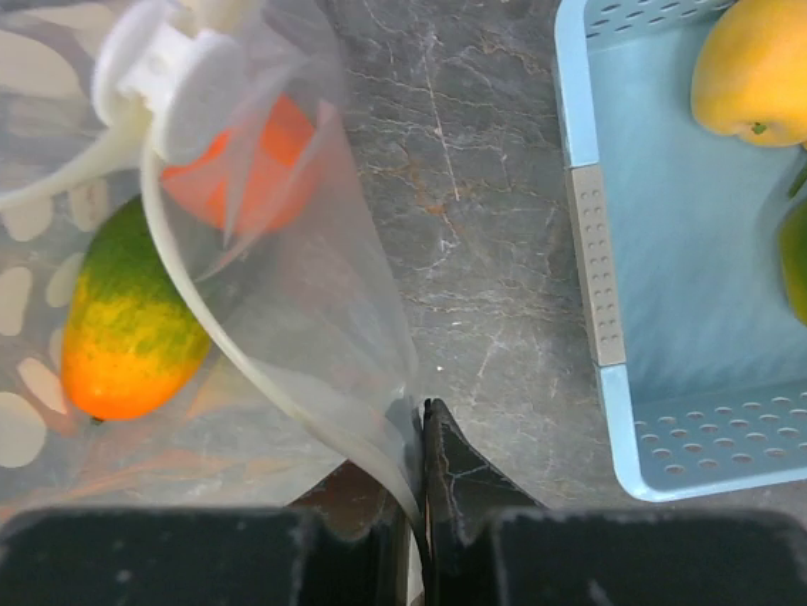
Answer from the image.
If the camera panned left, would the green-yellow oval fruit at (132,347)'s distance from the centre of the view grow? no
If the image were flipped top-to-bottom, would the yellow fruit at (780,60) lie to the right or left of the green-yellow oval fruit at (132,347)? right
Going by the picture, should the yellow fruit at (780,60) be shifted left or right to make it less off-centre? left
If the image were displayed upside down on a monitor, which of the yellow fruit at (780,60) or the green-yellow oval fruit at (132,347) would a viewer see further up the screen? the green-yellow oval fruit
